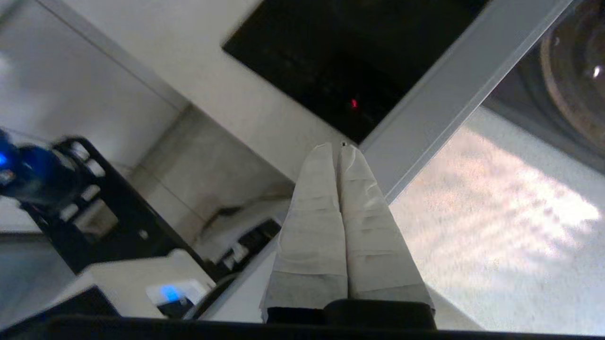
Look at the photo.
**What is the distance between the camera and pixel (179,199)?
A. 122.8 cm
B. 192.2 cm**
A

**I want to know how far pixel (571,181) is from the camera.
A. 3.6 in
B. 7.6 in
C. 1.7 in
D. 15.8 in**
D

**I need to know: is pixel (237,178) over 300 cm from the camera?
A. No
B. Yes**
A

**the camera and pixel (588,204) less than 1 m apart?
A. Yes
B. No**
A

